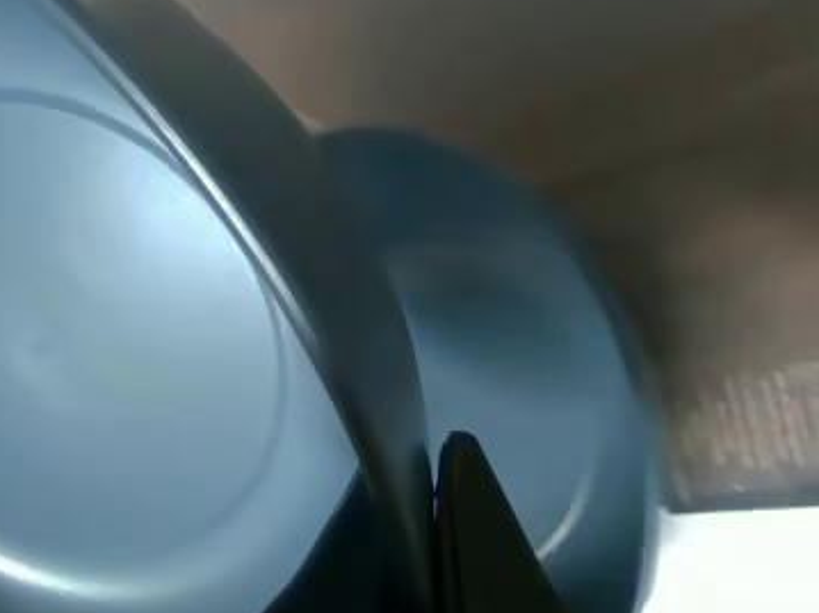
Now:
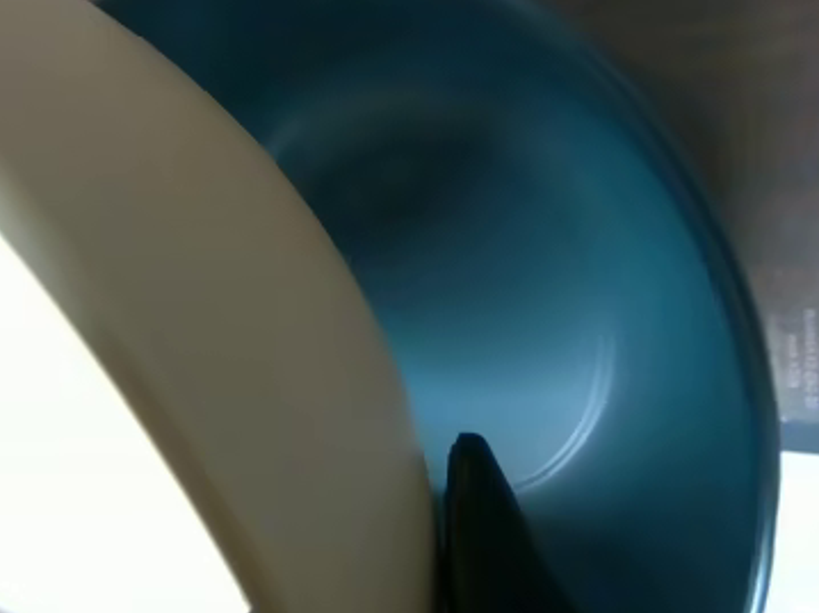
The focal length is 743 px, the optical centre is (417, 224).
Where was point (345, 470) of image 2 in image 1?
moved
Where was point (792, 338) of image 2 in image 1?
[720, 402]
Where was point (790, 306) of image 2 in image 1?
[714, 377]
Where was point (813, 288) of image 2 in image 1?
[728, 359]
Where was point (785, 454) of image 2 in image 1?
[734, 510]
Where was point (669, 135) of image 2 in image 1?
[602, 252]
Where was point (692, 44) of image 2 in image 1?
[612, 187]
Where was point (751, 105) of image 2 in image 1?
[659, 225]
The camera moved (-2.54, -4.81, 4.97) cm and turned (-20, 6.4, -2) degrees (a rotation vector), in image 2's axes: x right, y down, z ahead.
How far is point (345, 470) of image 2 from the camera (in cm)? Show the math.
Match in image 1: it moved, so can't triangulate
Depth ≈ 7.0 cm
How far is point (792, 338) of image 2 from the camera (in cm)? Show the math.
Match in image 1: (720, 402)
Lens distortion: small
With the camera's turn undone = (720, 402) rotated by (20, -6.4, 2) degrees = (619, 146)
Disparity in y = 146 - 338 = -192 px
Pixels from centre = 146 - 224 = -78 px
Depth = (focal length * move down - pixels from centre * move ahead) / disparity = (743 * (-4.81) - (-78) * 4.97) / (-192) = (-3573.83 - (-387.66)) / (-192) = -3186.17 / (-192) = 16.6 cm
